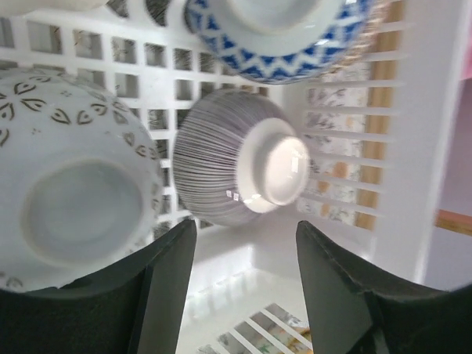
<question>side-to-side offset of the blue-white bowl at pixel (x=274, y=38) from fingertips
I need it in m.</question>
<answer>My estimate is 0.015m right.</answer>
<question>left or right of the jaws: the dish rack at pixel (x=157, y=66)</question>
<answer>Easy: left.</answer>
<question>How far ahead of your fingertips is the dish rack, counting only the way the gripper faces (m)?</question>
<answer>0.105m.</answer>
